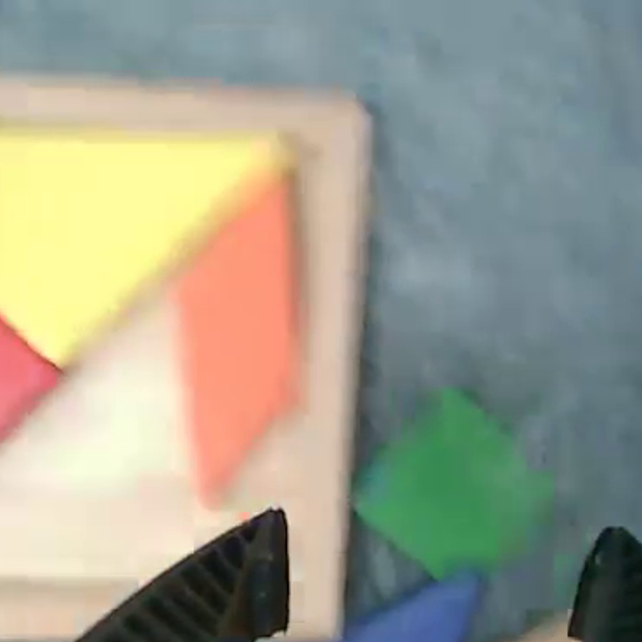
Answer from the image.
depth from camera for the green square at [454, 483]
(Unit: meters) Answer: The depth of the green square at [454, 483] is 0.178 meters.
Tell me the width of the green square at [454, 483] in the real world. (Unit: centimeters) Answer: The green square at [454, 483] measures 4.2 centimeters across.
